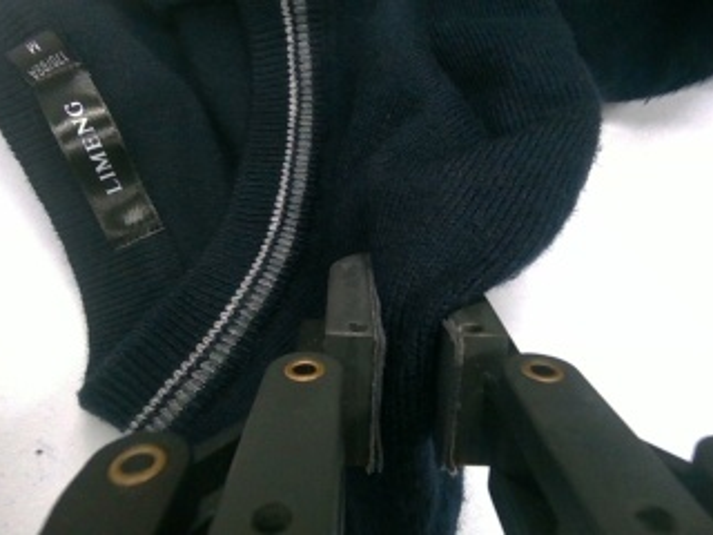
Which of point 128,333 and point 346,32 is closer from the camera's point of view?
point 128,333

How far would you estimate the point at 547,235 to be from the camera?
94 mm

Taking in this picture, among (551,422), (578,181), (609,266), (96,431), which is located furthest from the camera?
(609,266)

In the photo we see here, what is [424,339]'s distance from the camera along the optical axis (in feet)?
0.292

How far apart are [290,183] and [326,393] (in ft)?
0.273

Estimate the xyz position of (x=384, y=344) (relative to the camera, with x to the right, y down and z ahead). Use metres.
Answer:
(0.005, 0.014, 0.086)

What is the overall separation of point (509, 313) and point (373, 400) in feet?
0.279

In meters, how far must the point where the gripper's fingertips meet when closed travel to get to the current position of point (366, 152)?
0.042

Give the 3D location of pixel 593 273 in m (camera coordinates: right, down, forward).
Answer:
(0.079, 0.002, 0.162)

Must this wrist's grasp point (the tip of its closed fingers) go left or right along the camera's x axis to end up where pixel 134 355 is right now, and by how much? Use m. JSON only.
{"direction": "left", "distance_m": 0.056}

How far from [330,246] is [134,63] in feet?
0.296

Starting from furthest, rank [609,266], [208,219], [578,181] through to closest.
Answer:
[609,266] > [208,219] > [578,181]

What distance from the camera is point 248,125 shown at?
0.154 meters

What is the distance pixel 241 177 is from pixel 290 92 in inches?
1.28

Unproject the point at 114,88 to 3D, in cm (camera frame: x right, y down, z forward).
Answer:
(-7.4, -5.5, 14.6)

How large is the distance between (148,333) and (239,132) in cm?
8.0

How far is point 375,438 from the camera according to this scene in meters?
0.085

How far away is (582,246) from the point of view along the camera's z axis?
167 millimetres

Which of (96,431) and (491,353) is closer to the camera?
(491,353)

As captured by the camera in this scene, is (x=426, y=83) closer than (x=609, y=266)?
Yes

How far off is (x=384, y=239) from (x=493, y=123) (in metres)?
0.039

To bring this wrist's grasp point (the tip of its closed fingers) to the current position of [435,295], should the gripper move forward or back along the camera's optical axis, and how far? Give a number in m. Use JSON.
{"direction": "back", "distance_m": 0.023}

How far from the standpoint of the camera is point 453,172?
0.101 m

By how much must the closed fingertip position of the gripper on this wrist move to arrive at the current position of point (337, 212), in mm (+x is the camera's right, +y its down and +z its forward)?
(-12, -23, 20)

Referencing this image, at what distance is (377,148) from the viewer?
128 millimetres

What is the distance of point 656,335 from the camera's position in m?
0.154

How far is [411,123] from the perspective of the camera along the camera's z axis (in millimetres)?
123
